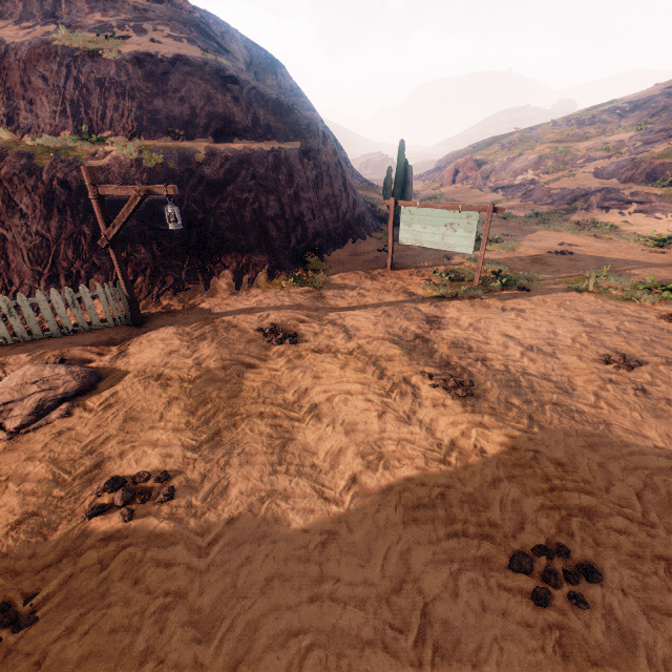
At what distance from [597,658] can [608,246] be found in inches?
635

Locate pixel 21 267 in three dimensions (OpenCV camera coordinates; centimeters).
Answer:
(-731, -160, 781)

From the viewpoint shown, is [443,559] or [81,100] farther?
[81,100]

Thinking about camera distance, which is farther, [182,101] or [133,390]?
[182,101]

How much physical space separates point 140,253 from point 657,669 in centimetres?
1073

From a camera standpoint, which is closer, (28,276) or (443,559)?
(443,559)

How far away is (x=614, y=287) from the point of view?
379 inches

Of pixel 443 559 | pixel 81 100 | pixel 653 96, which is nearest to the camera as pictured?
pixel 443 559

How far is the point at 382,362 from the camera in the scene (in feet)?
20.0

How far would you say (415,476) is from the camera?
3891 millimetres

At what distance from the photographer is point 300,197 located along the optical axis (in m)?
12.7

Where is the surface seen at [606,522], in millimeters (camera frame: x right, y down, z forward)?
(2749, 1895, 3416)

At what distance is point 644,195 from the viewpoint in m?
18.0

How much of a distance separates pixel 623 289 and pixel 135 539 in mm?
12285

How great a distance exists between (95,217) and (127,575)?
28.4ft

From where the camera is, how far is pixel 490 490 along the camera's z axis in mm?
3734

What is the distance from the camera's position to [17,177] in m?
8.14

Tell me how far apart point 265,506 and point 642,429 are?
5.10 meters

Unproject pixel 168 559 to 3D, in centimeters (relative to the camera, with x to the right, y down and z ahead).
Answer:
(-155, 207, 312)

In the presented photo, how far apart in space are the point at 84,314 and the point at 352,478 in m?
7.30

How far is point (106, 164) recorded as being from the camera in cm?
904

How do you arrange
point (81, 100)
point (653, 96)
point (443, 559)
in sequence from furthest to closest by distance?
point (653, 96) > point (81, 100) > point (443, 559)

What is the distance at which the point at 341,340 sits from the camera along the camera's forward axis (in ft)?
22.6
